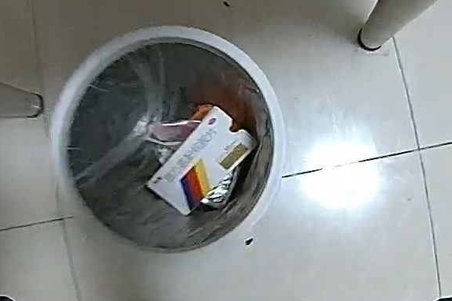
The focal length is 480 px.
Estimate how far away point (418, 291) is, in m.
0.607
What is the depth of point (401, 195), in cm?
61.1
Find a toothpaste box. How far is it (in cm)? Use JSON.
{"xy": [205, 159], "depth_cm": 57.8}
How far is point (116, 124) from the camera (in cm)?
61.0
